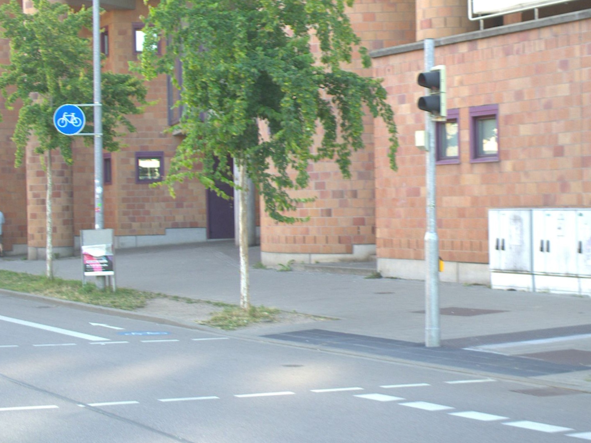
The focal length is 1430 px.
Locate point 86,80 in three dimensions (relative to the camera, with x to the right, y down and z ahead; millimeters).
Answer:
(-4211, -2824, 28870)

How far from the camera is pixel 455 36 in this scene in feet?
89.6

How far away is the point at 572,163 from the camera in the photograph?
77.6 ft

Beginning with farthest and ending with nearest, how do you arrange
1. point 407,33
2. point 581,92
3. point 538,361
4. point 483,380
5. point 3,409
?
point 407,33 > point 581,92 > point 538,361 > point 483,380 > point 3,409

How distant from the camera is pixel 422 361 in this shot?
53.3 ft

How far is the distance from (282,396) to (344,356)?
13.0 feet

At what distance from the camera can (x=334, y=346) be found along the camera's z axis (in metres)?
18.3

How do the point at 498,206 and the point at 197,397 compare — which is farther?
the point at 498,206

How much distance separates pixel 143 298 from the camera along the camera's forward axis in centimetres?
2815

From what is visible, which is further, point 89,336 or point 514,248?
point 514,248

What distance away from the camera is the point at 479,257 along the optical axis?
2604 centimetres

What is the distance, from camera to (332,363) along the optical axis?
16.7 meters

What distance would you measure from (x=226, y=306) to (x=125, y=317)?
2076 mm

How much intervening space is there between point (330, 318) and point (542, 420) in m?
10.8

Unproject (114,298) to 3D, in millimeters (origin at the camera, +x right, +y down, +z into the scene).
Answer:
(-3510, 1494, 27872)

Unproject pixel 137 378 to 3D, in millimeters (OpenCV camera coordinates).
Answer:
(-1649, 1631, 14972)

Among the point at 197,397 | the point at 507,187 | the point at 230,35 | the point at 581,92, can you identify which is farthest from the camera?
the point at 507,187

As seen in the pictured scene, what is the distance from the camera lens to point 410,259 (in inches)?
1107

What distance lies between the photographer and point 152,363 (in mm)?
16717

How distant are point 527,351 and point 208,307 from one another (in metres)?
10.1

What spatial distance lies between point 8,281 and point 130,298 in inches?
354

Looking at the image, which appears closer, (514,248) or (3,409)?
(3,409)

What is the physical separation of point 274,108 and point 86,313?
254 inches
